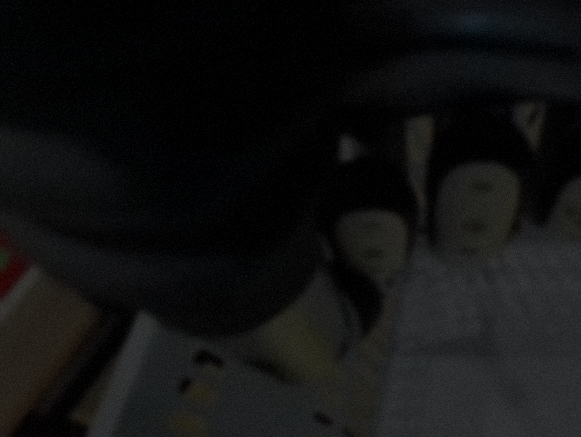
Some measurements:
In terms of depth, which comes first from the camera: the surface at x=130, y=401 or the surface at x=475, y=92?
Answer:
the surface at x=475, y=92
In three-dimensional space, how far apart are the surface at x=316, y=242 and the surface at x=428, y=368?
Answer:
0.300 m
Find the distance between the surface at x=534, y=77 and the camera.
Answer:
0.066 m
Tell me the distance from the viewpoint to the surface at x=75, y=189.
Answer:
0.059 m
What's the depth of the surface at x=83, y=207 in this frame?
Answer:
0.062 m
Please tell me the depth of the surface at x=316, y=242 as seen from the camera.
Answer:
0.085 m
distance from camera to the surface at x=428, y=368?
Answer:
0.355 m
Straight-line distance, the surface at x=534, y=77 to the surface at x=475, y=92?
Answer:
0.007 m
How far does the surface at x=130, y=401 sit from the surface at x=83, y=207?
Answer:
0.166 m
